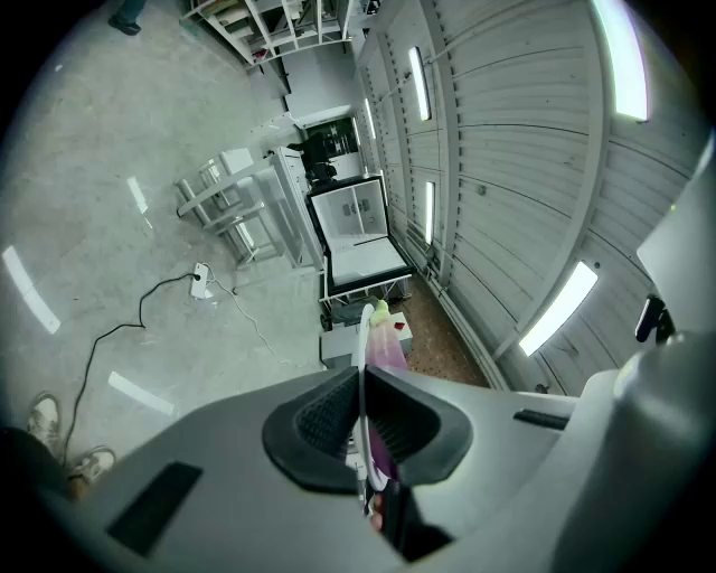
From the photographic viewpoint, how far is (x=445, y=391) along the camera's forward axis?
66 millimetres

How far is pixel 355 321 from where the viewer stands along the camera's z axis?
252.4 cm

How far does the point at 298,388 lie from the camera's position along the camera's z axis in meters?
0.071

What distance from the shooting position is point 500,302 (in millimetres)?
1680

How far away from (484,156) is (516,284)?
53.95 inches

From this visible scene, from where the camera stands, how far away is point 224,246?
3.314 ft

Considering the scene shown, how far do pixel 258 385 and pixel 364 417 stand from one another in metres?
1.364

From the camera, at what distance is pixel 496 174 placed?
1196 millimetres

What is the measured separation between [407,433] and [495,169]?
81.90 inches

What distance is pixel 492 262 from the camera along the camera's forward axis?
165.7cm

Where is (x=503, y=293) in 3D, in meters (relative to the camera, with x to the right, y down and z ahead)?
(1.686, 0.111, 1.611)

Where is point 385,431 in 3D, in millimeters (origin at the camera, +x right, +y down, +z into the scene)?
(16, 89, 82)

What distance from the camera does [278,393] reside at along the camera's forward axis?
6.6 cm

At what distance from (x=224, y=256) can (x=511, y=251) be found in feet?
8.319

